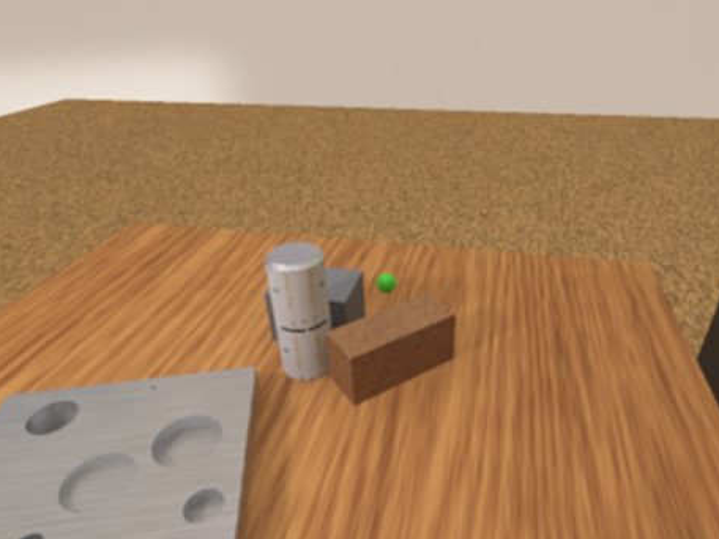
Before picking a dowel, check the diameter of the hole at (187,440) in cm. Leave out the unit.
5.5
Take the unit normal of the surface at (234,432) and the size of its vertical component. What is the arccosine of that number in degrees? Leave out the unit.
0
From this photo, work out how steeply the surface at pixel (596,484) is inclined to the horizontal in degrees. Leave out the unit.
0
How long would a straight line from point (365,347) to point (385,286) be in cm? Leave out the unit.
18.2
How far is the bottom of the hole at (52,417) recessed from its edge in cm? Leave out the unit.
2.2
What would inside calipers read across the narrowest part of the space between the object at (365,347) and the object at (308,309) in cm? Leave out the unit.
0.5
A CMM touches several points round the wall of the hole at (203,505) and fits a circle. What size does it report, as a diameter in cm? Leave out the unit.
2.8
